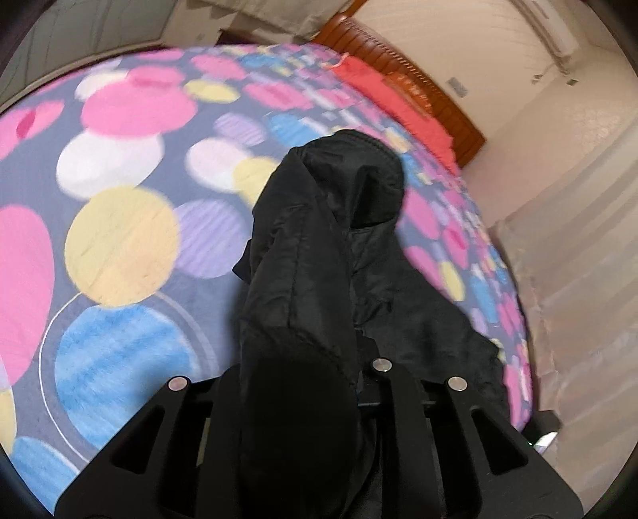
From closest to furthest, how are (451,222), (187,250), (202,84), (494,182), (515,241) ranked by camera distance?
(187,250), (202,84), (451,222), (515,241), (494,182)

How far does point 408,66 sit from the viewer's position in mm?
1212

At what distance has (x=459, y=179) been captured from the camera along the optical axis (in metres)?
1.353

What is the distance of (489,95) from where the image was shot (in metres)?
1.186

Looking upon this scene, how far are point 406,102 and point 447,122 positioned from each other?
1.801 ft

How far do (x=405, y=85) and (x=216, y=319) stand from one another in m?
1.461

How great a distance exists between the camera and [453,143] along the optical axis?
4.879 feet

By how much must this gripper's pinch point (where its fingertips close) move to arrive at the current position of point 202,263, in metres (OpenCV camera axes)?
(-0.093, -0.031, 0.050)

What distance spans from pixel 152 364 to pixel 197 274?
0.079 metres

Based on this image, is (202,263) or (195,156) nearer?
(202,263)

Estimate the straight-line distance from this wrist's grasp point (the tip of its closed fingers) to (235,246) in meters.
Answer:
0.116

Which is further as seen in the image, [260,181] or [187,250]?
[260,181]

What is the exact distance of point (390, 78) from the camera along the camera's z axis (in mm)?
1061

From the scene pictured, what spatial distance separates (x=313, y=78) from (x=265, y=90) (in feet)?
1.358

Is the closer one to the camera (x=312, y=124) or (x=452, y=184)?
(x=312, y=124)

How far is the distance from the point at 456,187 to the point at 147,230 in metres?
1.315

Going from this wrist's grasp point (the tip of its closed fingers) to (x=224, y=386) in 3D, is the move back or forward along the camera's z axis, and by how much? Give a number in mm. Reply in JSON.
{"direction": "back", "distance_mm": 66}

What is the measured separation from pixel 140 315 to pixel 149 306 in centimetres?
1.0

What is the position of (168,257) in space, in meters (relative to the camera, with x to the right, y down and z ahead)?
(-0.117, -0.001, 0.164)

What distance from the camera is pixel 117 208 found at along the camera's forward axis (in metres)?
0.149

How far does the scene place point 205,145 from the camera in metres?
0.242

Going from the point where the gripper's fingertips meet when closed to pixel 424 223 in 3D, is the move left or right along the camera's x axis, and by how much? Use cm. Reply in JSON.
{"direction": "right", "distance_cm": 23.6}

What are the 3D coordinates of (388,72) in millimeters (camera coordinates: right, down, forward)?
(468, -1259, 1261)

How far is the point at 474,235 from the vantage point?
802 millimetres

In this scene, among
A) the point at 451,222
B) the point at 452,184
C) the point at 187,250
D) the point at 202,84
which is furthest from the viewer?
the point at 452,184

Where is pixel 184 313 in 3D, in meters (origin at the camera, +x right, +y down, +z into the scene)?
(-0.098, 0.040, 0.155)

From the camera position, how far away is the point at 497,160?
4.118ft
